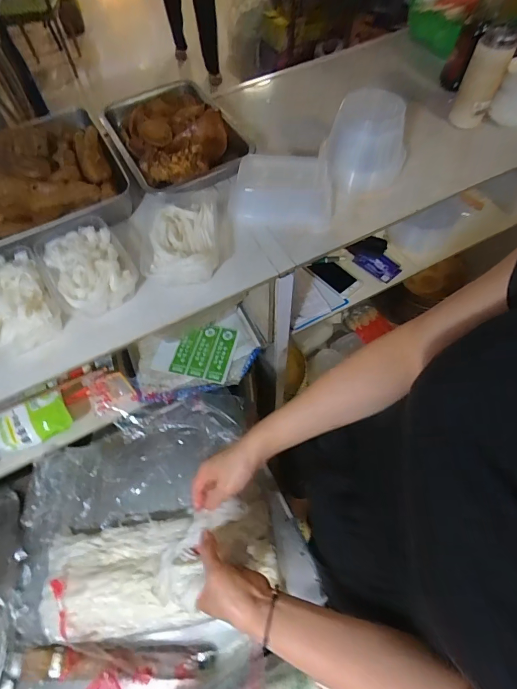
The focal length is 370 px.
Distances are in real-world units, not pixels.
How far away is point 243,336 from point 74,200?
1.267 ft

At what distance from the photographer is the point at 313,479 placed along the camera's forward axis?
0.490m

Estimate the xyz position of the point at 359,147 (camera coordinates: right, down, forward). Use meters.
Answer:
(0.157, -0.308, 0.578)

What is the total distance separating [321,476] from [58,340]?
1.293 feet

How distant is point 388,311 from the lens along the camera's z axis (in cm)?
132.3

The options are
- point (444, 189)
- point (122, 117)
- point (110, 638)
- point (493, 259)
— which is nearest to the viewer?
point (110, 638)

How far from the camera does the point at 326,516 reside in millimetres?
463

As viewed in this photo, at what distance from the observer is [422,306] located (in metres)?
1.295

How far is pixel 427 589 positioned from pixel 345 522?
13.1 centimetres

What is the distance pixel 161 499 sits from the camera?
25.21 inches

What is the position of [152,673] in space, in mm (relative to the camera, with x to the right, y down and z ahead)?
(-146, 450, 520)

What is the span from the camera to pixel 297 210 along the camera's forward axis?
1.913ft

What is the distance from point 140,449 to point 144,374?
0.456 ft

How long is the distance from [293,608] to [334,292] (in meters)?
0.578

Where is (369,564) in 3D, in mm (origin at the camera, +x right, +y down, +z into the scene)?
(113, 226, 397)

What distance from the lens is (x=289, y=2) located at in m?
1.973

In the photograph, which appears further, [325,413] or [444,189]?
[444,189]

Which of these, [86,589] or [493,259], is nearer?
[86,589]

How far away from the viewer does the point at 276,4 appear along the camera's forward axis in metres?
2.000

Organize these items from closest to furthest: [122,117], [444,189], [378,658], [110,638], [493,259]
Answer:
[378,658]
[110,638]
[444,189]
[122,117]
[493,259]

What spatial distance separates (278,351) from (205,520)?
0.382 meters

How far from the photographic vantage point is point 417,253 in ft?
2.793

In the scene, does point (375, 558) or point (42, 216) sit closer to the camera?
point (375, 558)
